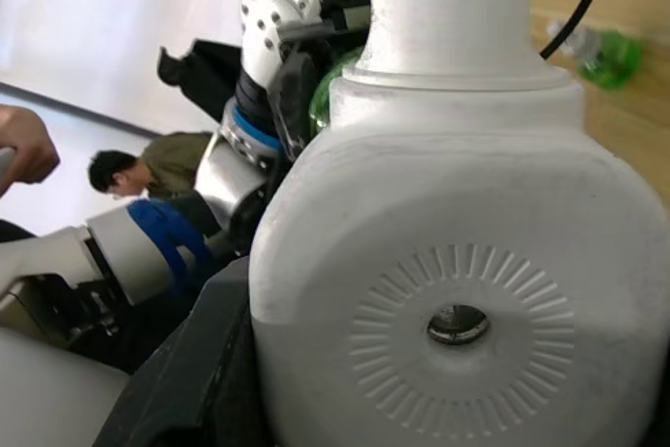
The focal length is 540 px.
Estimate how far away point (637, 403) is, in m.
0.073
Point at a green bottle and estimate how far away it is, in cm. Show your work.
Position in the image: (607, 57)
Edge pixels: (586, 79), (615, 30)
Size in pixels = sqrt((615 - 586)**2 + (79 - 30)**2) = 57 px
True size ~ 4.9 cm
Depth = focal length * true size / size in pixels = 540 * 4.9 / 57 = 46.4 cm
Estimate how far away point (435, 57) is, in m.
0.070
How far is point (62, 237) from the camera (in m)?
0.342
